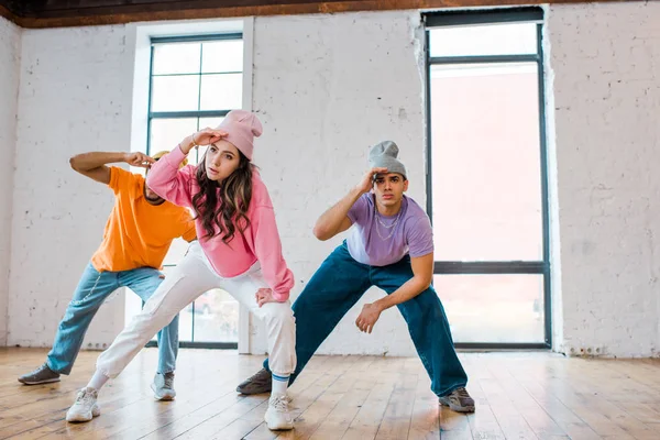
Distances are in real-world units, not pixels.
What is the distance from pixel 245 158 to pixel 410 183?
8.47 ft

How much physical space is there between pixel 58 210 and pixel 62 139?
0.64 meters

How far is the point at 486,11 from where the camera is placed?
5.09m

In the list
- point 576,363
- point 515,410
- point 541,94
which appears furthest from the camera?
point 541,94

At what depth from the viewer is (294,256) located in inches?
191

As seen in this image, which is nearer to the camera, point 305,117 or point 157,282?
point 157,282

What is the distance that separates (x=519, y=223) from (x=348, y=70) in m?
1.95

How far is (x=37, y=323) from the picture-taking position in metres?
5.07

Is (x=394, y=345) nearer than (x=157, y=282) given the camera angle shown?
No

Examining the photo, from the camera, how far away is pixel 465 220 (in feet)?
16.7

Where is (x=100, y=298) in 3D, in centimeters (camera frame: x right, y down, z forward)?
(-122, 42, 315)

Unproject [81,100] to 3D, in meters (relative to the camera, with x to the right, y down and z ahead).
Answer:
(-2.20, -1.06, 5.25)

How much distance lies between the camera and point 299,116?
16.3 feet

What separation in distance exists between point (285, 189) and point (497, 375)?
7.30 feet

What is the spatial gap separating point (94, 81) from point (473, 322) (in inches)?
154

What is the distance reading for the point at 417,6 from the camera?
498 centimetres

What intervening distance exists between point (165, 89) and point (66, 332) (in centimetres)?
294

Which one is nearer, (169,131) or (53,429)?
(53,429)

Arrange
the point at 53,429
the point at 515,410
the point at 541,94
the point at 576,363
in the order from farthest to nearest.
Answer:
the point at 541,94, the point at 576,363, the point at 515,410, the point at 53,429

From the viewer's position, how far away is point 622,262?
4617mm

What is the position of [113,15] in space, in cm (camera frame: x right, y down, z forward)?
(-193, -182, 529)

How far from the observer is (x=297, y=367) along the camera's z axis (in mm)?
2922

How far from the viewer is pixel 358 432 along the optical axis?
89.7 inches
